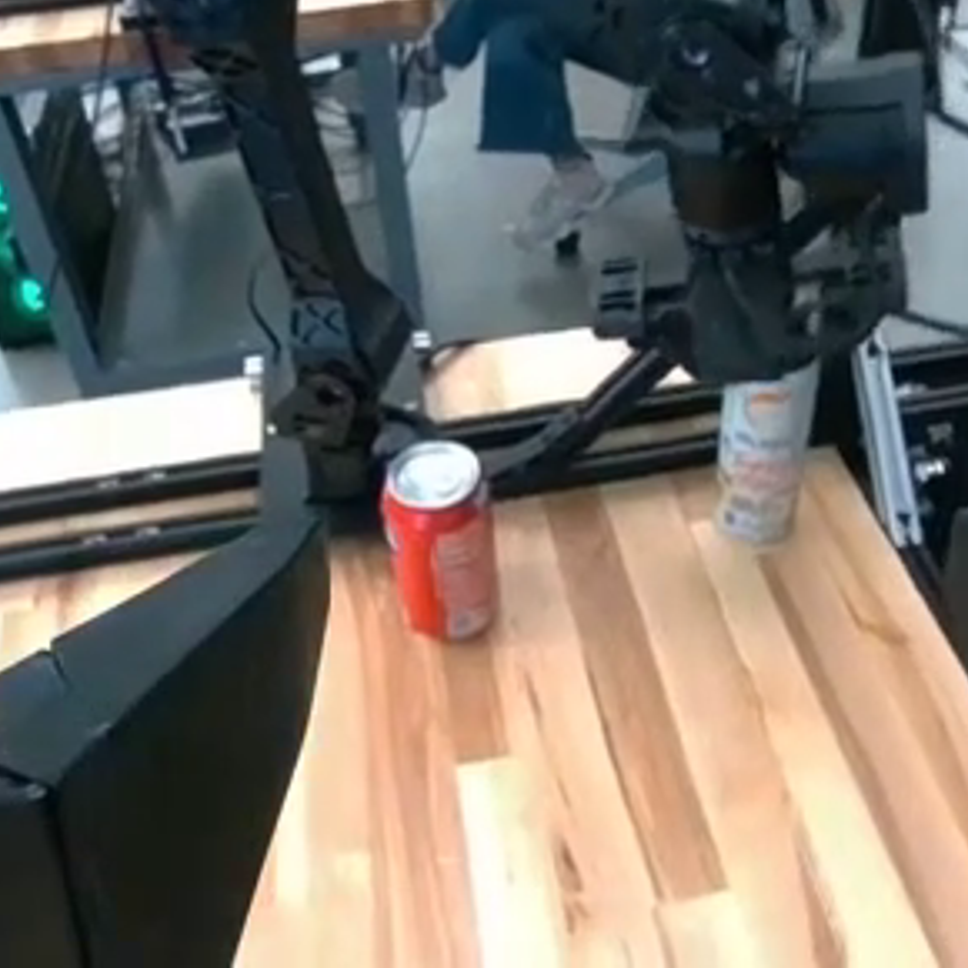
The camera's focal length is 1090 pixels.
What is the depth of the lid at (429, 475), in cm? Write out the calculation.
True size ~ 5.4 cm
Opposite edges: (388, 475), (478, 475)
Size in the image = 478 - 388 = 90 px
Distance = focal length * true size / size in the image = 1090 * 5.4 / 90 = 65.4 cm
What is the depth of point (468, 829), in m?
0.60
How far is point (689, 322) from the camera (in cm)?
62.6
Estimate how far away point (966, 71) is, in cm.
332.5
